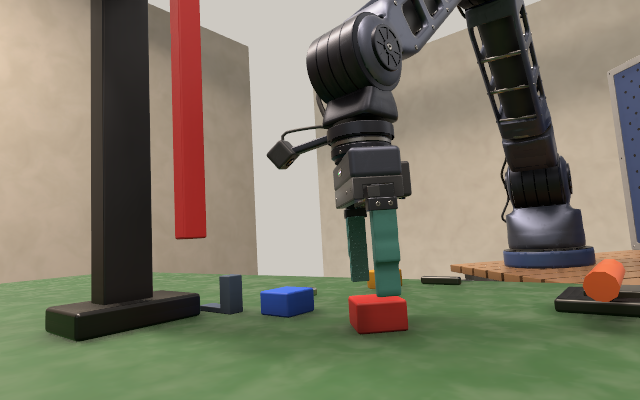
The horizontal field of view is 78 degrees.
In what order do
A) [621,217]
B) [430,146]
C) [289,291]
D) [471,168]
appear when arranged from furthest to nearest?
1. [430,146]
2. [471,168]
3. [621,217]
4. [289,291]

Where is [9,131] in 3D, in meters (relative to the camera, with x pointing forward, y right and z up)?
(4.082, -3.229, 0.712)

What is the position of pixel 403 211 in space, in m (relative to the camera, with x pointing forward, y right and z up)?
(7.255, 1.544, -0.213)

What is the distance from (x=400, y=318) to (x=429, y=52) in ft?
24.459

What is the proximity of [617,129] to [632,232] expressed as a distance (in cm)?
33.0

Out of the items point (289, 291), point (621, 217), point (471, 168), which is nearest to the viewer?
point (289, 291)

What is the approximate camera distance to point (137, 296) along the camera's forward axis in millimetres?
487

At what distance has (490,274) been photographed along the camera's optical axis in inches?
37.21

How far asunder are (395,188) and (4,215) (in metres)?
4.884

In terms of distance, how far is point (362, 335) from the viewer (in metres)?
0.371

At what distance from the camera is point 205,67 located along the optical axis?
239.48 inches

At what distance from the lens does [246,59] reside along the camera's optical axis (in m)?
6.765

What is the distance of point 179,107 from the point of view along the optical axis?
1.196 feet

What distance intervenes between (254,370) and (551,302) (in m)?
0.377

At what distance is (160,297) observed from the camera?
497mm

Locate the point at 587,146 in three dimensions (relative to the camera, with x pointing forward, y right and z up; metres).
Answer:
(5.491, 3.742, 0.748)

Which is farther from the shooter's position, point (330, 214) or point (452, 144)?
point (330, 214)

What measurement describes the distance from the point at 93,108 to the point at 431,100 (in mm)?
7069

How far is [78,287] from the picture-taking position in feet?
3.320

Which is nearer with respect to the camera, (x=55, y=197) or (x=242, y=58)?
(x=55, y=197)

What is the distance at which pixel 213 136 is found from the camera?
6.066 meters

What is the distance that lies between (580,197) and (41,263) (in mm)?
6802

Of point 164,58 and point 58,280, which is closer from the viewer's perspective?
point 58,280
